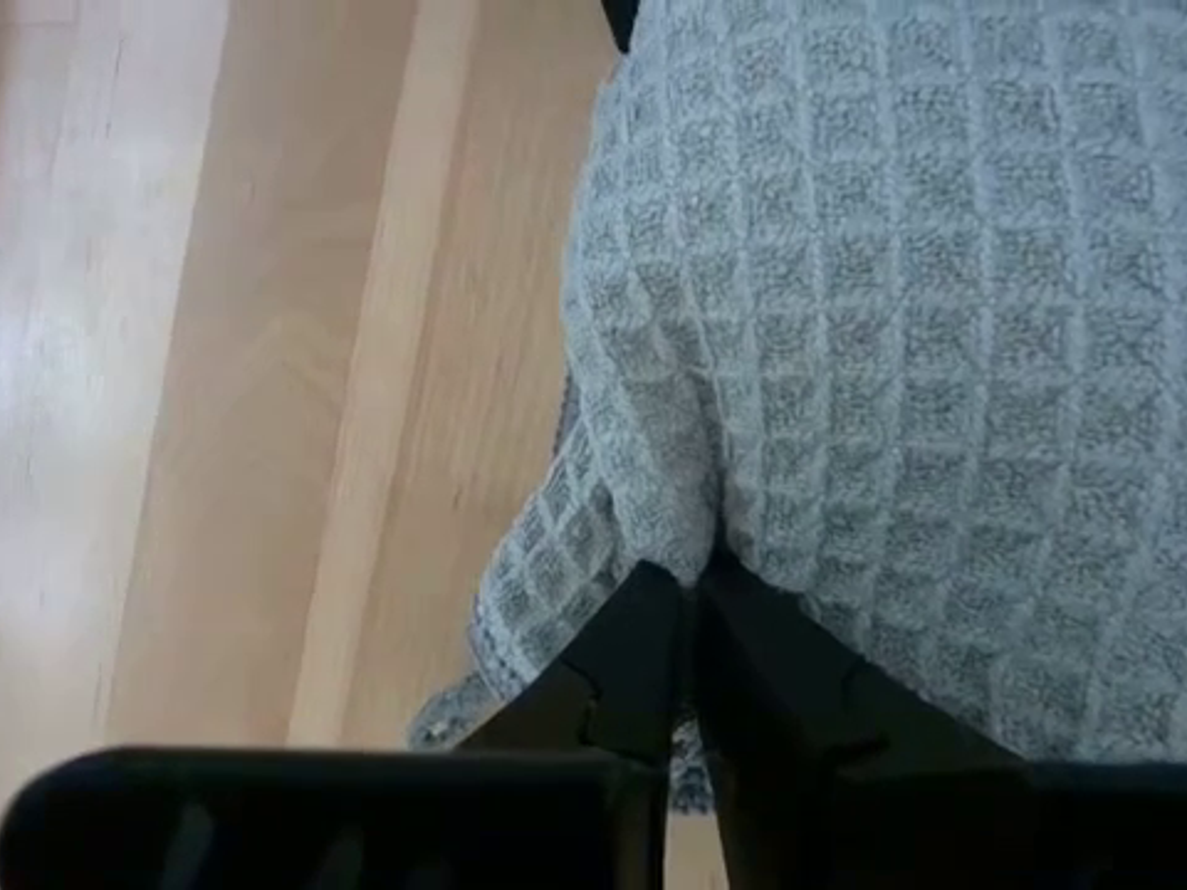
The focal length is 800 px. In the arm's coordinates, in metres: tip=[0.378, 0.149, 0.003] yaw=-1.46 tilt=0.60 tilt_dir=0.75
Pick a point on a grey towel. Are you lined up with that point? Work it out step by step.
Grey towel: at (940, 250)
Spot straight below the gripper: (697, 590)
Offset right in the picture ≈ 0.034 m
Offset up in the picture ≈ 0.038 m
Picture right, in the arm's axes = (cos(yaw), sin(yaw)) = (cos(-1.46), sin(-1.46)) = (0.111, -0.994)
Picture up, in the arm's axes = (-sin(yaw), cos(yaw)) = (0.994, 0.111)
Move = offset right * picture right + offset up * picture up = 0.034 * (0.111, -0.994) + 0.038 * (0.994, 0.111) = (0.042, -0.030) m
New position = tip + move = (0.378, 0.149) + (0.042, -0.030) = (0.420, 0.119) m
Length of the move = sqrt(0.042^2 + (-0.030)^2) = 0.052 m
Lined up (within 0.02 m)? 0.052 >= 0.02, so no
